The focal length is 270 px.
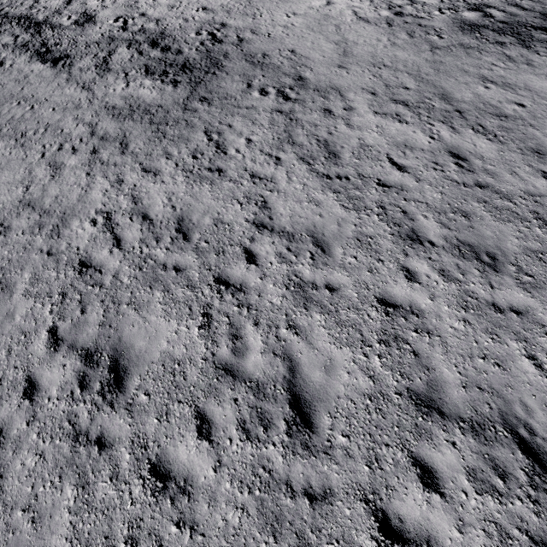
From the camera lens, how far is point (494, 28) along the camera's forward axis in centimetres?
1382

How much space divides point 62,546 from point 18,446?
2115 millimetres

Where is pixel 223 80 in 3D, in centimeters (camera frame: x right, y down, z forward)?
(-240, -926, 1314)

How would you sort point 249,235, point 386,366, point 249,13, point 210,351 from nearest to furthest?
point 386,366 → point 210,351 → point 249,235 → point 249,13

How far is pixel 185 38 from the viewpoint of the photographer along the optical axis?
16375 millimetres

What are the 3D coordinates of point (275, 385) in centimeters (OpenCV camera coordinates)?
(4, 235, 571)

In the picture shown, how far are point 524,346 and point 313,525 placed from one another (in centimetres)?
544

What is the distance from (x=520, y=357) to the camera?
5.62 metres

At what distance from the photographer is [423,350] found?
230 inches

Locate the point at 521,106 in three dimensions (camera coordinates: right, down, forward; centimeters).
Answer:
(924, -622, 1018)

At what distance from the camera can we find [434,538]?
4.33m

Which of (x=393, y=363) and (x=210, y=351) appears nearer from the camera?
(x=393, y=363)

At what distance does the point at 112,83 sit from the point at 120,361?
14789mm

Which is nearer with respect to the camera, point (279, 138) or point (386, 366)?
point (386, 366)

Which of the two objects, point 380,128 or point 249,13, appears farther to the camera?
point 249,13

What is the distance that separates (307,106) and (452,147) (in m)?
5.76

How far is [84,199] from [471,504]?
12558mm

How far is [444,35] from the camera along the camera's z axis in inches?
545

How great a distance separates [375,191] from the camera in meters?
8.46

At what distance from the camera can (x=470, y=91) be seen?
36.1 ft

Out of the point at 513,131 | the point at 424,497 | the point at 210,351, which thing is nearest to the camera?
the point at 424,497

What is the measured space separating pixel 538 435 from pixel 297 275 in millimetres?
5483

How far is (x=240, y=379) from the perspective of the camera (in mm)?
5828
